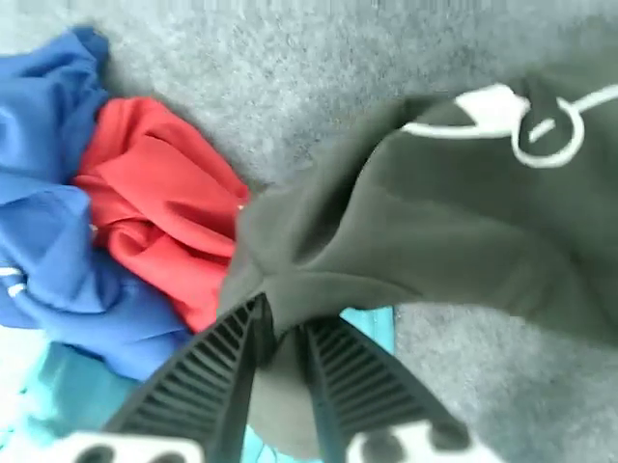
Which is farther away in this picture, the point at (130, 338) or the point at (175, 74)? Answer: the point at (175, 74)
Find the depth of the point at (422, 396). Round it. Answer: 9 centimeters
From the camera's point of view, is the point at (147, 69) more than 62 centimeters away? Answer: no
Estimate depth: the point at (517, 340). Round it. Answer: 24 centimeters
Tell me the distance from the camera to the point at (596, 379). Round it. Answer: 24 centimeters
Tell me how far it is between the point at (559, 387) and the point at (596, 379). Round it. Answer: 2 centimeters
For this image, determine the depth of the point at (559, 387). Round it. Answer: 24 centimeters
